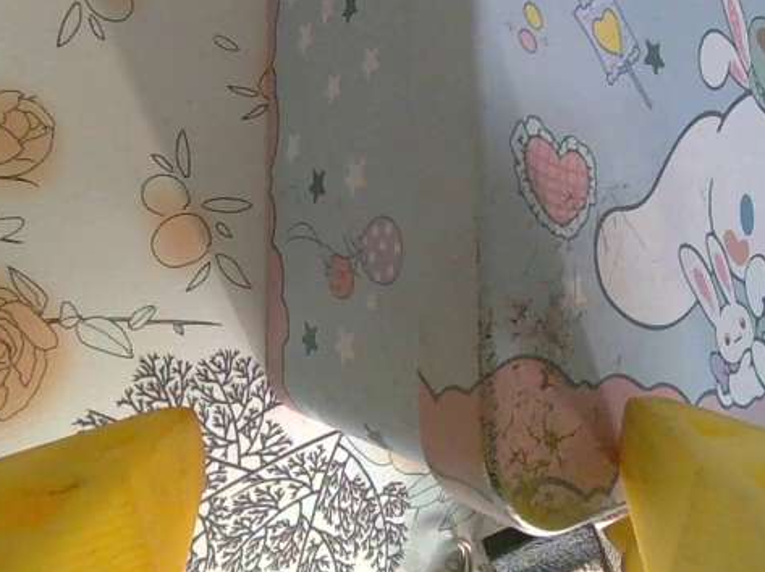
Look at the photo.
In the plane normal to the approach direction, the tool must move to align with the pastel cartoon tin at 409,107 by 0mm to the left and 43mm up.
For the fingertips to be even with the pastel cartoon tin at 409,107, the arm must advance 24mm.
